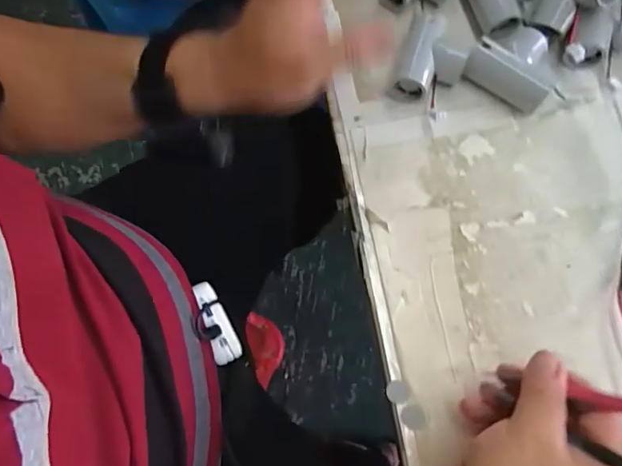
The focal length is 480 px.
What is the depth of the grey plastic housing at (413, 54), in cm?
42.8
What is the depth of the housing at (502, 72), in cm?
41.5
